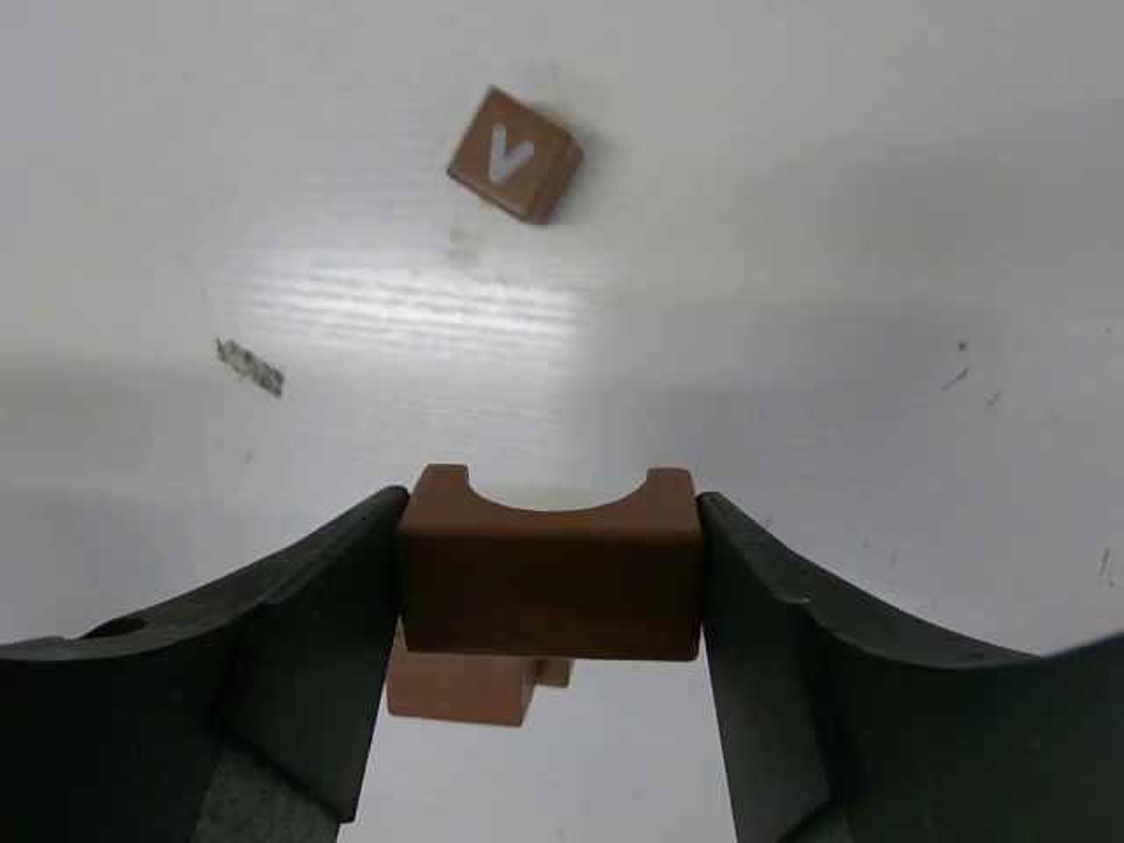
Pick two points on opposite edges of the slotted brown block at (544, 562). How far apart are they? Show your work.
Physical span: about 5.6 cm
Opposite edges: (399, 560), (701, 565)
Span in pixels = sqrt((701 - 399)^2 + (565 - 560)^2) = 302 px
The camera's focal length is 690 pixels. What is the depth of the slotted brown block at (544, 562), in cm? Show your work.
Distance from the camera = focal length * physical span / span in pixels = 690 * 5.6 / 302 = 12.8 cm
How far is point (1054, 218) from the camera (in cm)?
22.0
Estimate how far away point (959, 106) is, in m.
0.217
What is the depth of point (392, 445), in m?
0.265
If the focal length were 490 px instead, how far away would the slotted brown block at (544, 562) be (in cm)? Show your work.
Distance from the camera = focal length * physical span / span in pixels = 490 * 5.6 / 302 = 9.1 cm
